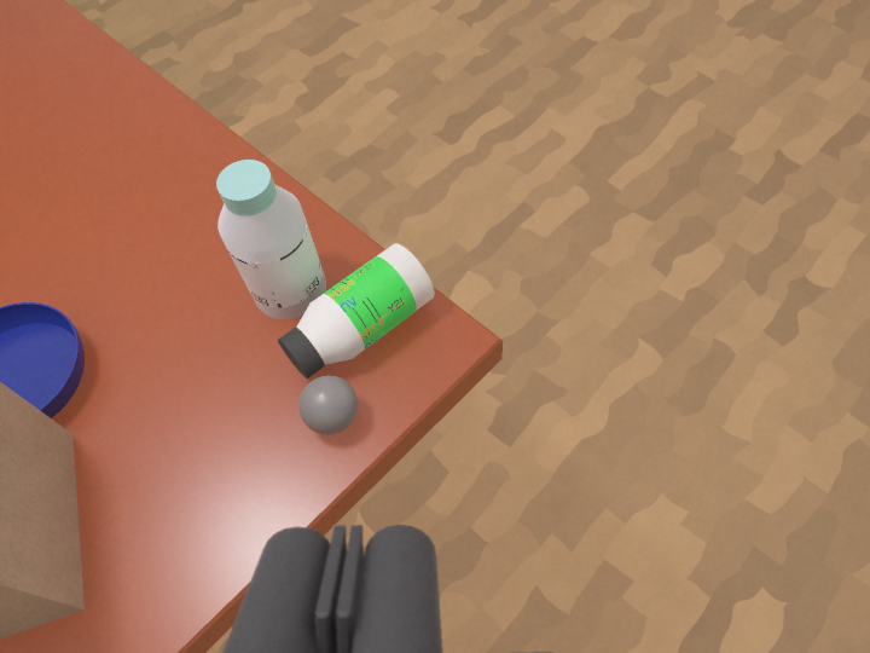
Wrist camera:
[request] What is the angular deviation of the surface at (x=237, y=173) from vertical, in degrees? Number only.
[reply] 90
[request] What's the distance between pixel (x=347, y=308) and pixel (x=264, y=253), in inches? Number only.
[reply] 2.3
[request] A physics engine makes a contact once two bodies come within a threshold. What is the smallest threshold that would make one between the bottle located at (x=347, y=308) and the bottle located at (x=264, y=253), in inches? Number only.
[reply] 0.5
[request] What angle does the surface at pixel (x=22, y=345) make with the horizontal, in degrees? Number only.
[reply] 0
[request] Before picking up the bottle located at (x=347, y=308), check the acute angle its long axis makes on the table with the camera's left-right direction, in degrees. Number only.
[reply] 41
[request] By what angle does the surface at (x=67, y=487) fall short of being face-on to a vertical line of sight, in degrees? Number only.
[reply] 90
